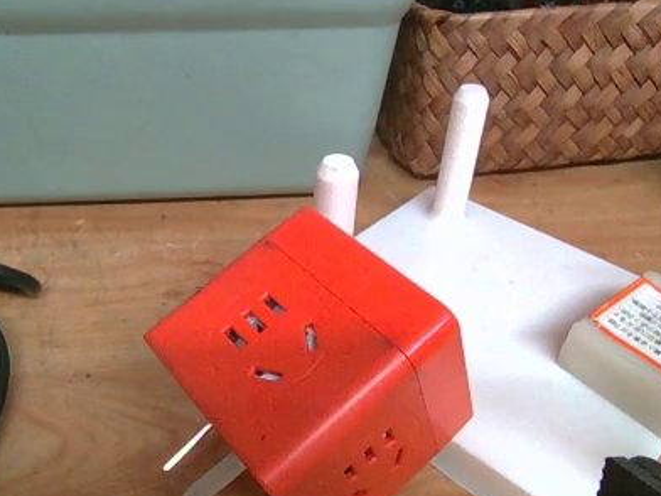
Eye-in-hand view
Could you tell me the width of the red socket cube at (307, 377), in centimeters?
5.7 centimeters
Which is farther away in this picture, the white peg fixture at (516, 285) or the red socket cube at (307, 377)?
The white peg fixture
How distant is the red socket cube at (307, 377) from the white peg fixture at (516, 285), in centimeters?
13.4 centimeters
